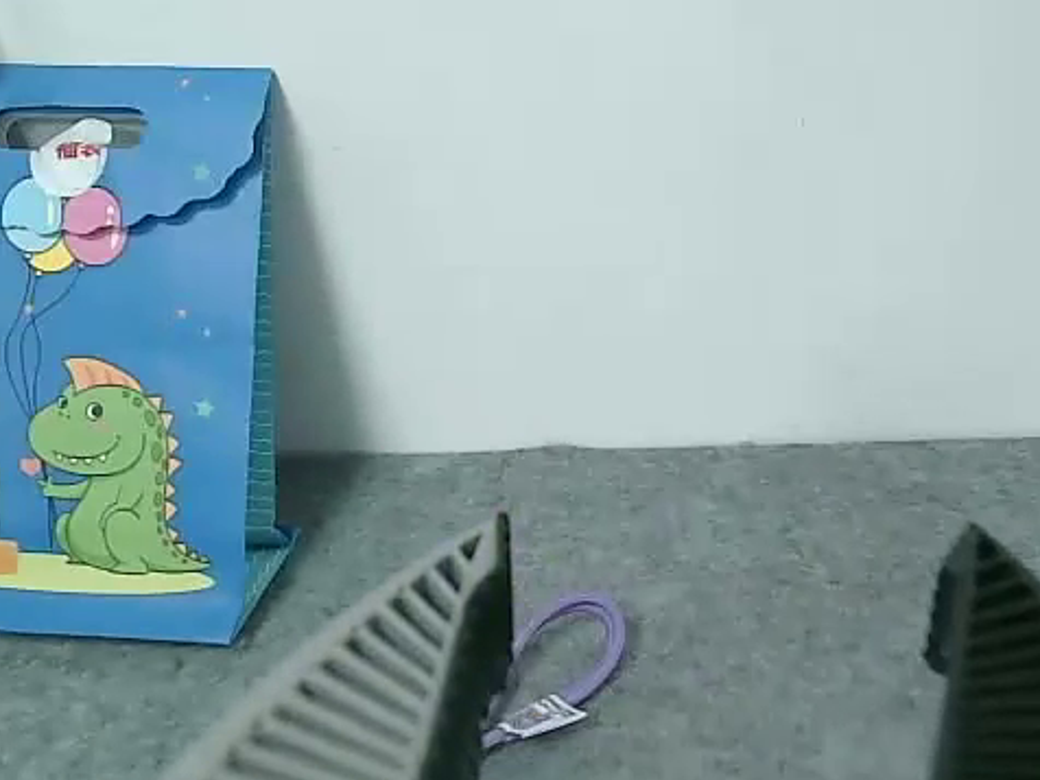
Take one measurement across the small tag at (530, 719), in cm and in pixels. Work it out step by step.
Physical size: about 2.8 cm
Edges: (504, 729), (570, 706)
Size in pixels = sqrt((570 - 504)^2 + (729 - 706)^2) = 70 px
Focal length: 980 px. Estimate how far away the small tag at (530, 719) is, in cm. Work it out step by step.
Distance from the camera = focal length * physical size / size in pixels = 980 * 2.8 / 70 = 39.2 cm
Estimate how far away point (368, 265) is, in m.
0.504
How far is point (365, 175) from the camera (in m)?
0.479
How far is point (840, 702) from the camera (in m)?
0.398
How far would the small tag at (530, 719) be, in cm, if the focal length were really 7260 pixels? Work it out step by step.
Distance from the camera = focal length * physical size / size in pixels = 7260 * 2.8 / 70 = 290.4 cm
